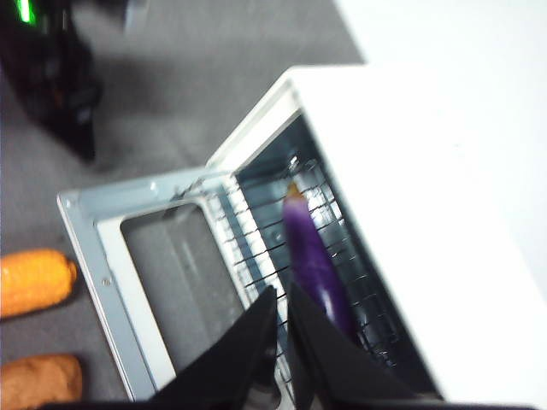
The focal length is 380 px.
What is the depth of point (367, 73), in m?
0.37
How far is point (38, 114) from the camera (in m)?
0.33
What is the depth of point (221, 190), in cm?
43.3
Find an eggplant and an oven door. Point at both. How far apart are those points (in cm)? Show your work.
Eggplant: pixel (314, 260), depth ≈ 36.5 cm
Oven door: pixel (102, 248), depth ≈ 34.3 cm
Difference in the image plane ≈ 19.1 cm
Depth difference = 36.5 - 34.3 = 2.2 cm
Total distance = sqrt(difference in the image plane^2 + depth difference^2) = sqrt(19.1^2 + 2.2^2) = 19.2 cm
